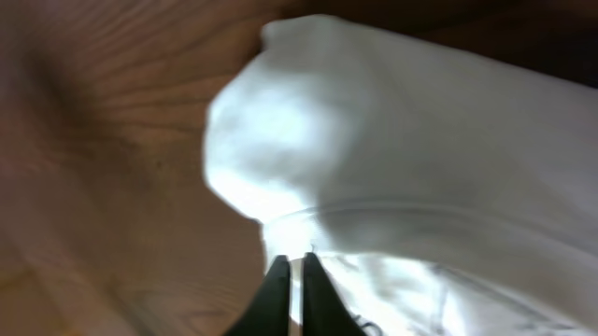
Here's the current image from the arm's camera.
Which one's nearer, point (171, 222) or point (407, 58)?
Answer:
point (407, 58)
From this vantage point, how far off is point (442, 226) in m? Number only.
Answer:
0.110
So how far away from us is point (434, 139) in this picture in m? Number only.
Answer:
0.110
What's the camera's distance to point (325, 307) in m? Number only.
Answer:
0.062
